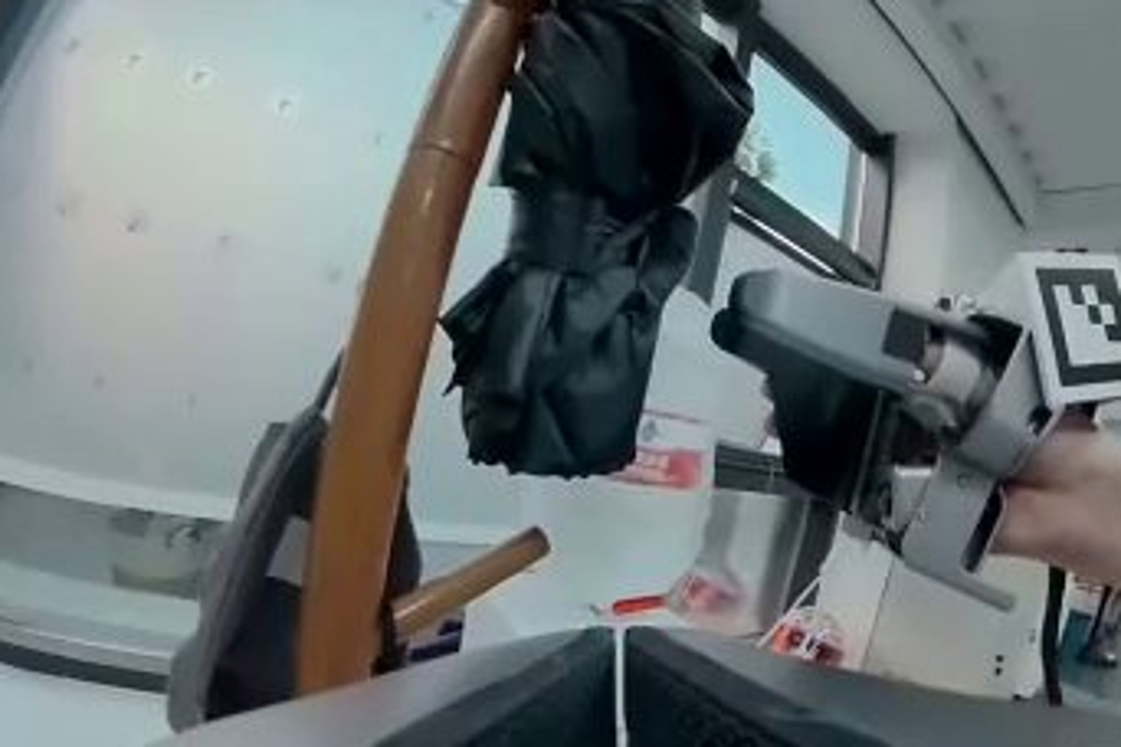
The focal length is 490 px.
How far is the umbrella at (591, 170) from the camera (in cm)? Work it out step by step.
Actual span ≈ 7.7 cm
Edges: (504, 141), (687, 203)
Span in pixels = √((687 - 504)² + (203 - 141)²) = 193 px
Depth = focal length · actual span / span in pixels = 490 · 7.7 / 193 = 19.5 cm
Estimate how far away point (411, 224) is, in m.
0.17
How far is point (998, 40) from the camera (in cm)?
138.8
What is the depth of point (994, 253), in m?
1.96
